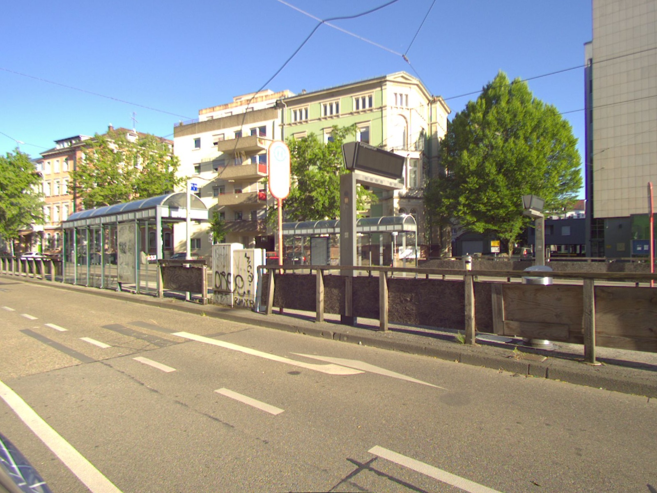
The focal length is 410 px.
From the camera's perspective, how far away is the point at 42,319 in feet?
29.8

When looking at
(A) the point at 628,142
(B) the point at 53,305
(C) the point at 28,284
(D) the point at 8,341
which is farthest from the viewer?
(A) the point at 628,142

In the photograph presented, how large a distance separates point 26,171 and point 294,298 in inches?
2554

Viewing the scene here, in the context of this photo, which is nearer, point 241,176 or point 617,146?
point 617,146

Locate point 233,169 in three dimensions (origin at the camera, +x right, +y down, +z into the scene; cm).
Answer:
(-963, -767, 4173)

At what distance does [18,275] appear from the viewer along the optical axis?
71.9 feet

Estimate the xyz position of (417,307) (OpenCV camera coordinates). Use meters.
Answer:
(1.35, 0.89, 6.22)

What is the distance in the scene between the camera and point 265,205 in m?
41.6

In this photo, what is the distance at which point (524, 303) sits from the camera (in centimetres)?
522

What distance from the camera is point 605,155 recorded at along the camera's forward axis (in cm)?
3336

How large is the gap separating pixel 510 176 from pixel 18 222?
199ft

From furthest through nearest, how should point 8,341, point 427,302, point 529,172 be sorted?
point 529,172 > point 8,341 > point 427,302

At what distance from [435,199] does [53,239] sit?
182 ft

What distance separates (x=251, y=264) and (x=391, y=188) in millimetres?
3400

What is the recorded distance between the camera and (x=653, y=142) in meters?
31.3

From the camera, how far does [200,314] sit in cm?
916

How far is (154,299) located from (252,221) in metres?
32.0

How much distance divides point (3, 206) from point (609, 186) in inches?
2654

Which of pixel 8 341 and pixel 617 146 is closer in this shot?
pixel 8 341

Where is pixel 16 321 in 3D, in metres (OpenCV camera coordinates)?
(-6.71, 1.56, 8.82)

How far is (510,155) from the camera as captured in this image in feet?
91.9

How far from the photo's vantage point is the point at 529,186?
28913mm

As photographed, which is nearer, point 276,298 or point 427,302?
point 427,302
